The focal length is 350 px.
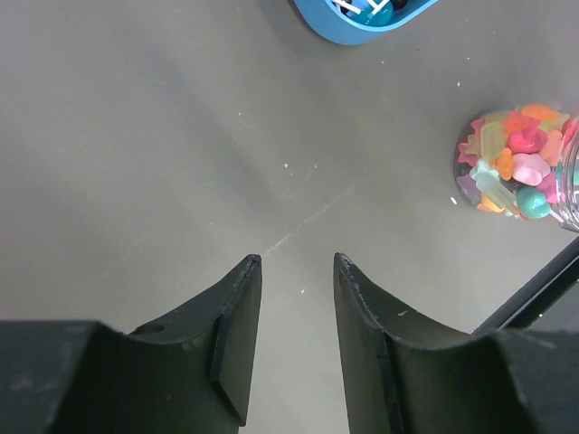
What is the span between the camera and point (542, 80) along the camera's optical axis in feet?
0.944

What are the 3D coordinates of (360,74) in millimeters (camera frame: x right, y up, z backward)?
(46, 99, -244)

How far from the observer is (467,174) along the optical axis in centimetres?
27.0

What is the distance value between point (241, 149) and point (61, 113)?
0.343 feet

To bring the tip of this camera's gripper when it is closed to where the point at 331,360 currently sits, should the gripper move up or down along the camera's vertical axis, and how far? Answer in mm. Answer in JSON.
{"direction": "down", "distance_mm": 95}

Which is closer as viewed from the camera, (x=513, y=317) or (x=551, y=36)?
(x=551, y=36)

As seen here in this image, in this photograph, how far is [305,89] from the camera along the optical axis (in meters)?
0.236

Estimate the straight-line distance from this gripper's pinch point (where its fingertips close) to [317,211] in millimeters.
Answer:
109

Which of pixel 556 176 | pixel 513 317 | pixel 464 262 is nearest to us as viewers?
pixel 556 176

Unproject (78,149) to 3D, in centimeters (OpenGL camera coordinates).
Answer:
(-12.7, 4.0, -20.5)

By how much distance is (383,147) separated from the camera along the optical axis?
259mm

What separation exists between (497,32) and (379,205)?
6.36 inches

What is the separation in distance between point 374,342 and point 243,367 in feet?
0.168

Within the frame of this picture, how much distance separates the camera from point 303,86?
0.235m

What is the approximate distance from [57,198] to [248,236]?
0.117 m

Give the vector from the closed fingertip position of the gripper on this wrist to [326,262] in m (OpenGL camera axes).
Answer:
(0.023, -0.014, -0.115)

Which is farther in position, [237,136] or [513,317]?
[513,317]

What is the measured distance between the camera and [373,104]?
25.1 centimetres

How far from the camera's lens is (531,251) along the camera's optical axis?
1.051ft

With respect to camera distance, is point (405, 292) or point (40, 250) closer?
point (40, 250)

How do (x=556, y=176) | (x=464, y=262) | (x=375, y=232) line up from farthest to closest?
(x=464, y=262) → (x=375, y=232) → (x=556, y=176)

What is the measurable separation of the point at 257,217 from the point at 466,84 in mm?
189

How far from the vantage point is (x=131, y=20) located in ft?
0.658

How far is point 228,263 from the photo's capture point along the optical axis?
24.3 centimetres

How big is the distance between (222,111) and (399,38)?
13.6 centimetres

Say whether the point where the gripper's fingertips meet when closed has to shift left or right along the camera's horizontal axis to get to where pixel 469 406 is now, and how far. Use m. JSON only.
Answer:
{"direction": "right", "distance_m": 0.018}

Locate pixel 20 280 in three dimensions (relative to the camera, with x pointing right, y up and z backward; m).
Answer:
(-0.164, -0.038, -0.209)
